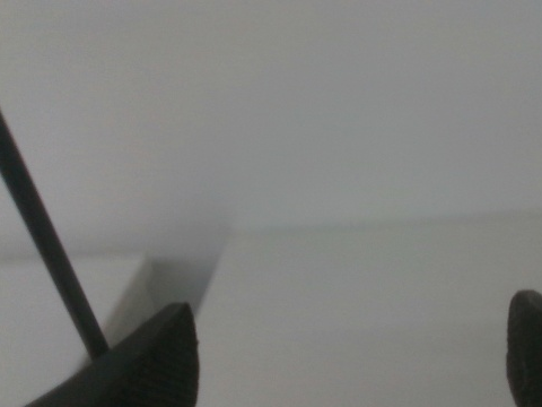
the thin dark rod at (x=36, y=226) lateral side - Left.
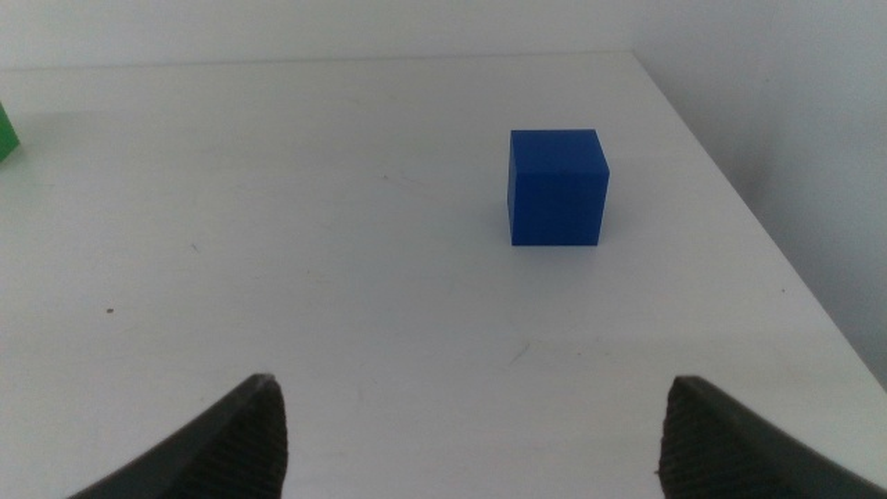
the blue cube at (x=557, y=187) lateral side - Right.
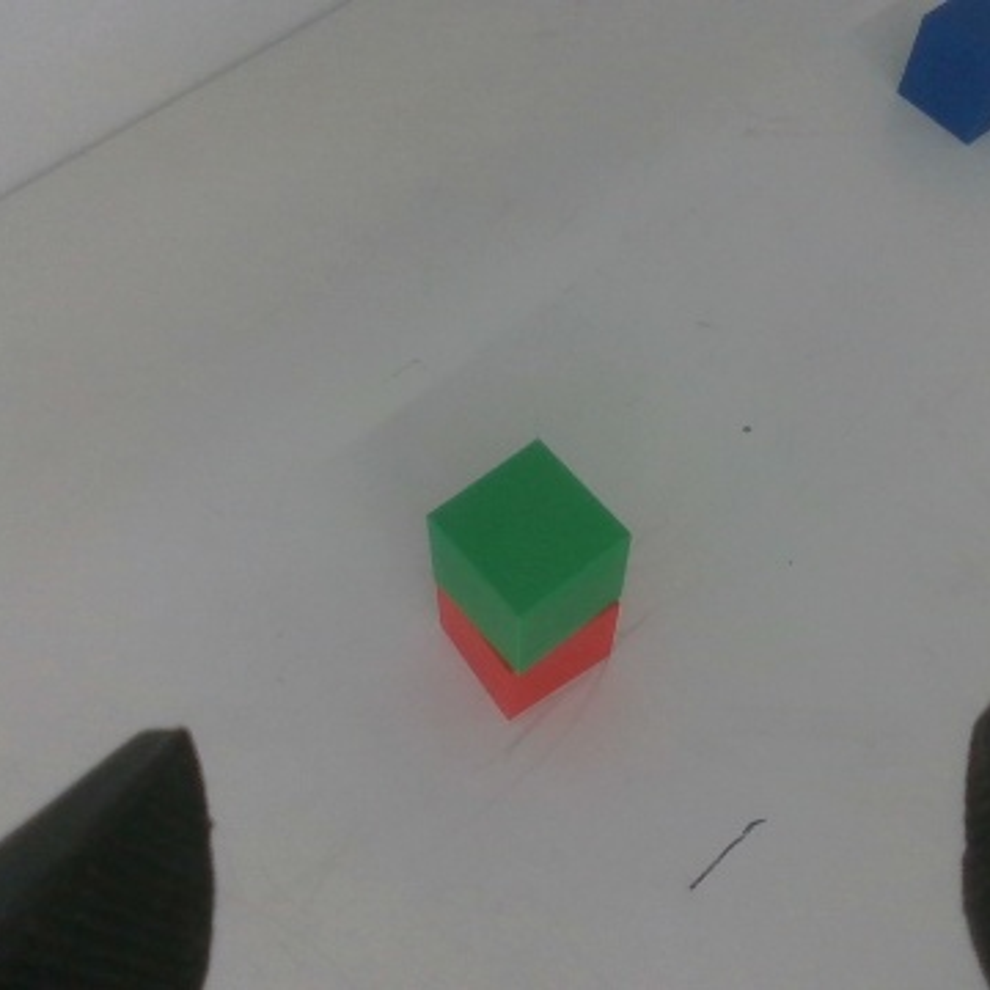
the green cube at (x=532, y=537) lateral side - Left.
